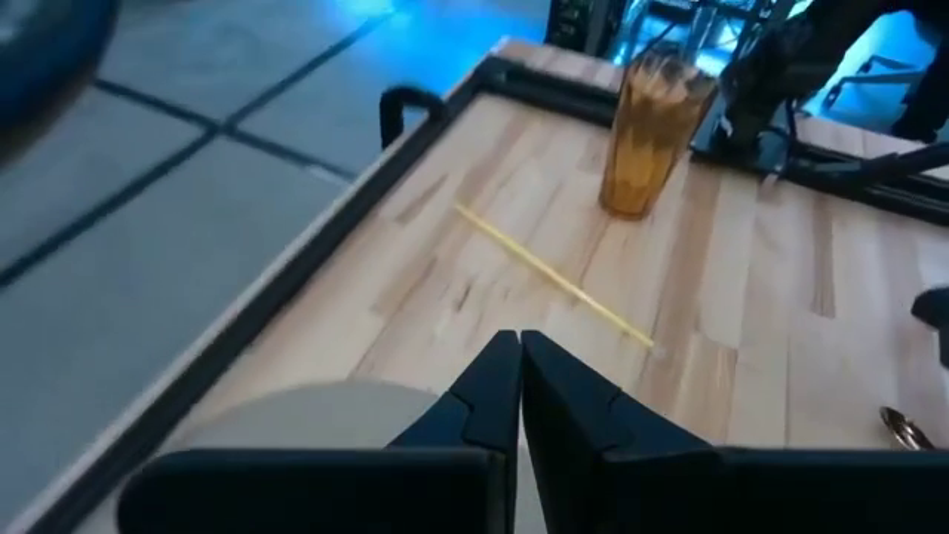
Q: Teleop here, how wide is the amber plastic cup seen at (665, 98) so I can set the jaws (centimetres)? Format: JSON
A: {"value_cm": 7.5}
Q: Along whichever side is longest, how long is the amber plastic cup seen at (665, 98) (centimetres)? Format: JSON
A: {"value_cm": 16.8}
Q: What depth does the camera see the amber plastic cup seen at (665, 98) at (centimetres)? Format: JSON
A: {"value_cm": 43.3}
